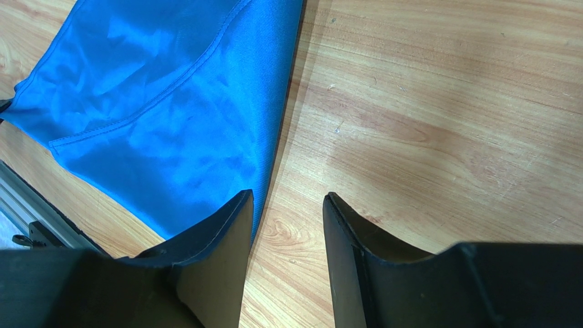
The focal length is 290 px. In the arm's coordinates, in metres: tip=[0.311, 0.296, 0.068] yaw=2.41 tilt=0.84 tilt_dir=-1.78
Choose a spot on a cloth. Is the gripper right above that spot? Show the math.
Cloth: pixel (148, 100)
Where the gripper would land: (326, 176)
Offset right in the image ~ -0.173 m
Offset up in the image ~ 0.053 m
Image right, in the arm's axes = (cos(yaw), sin(yaw)) = (cos(2.41), sin(2.41)) = (-0.744, 0.668)
Image up, in the arm's axes = (-sin(yaw), cos(yaw)) = (-0.668, -0.744)
Move = offset right * image right + offset up * image up = -0.173 * (-0.744, 0.668) + 0.053 * (-0.668, -0.744) = (0.093, -0.155) m
New position = tip + move = (0.311, 0.296) + (0.093, -0.155) = (0.404, 0.141) m
Distance to move = sqrt(0.093**2 + (-0.155)**2) = 0.181 m
Lined up (within 0.02 m)? 0.181 >= 0.02, so no
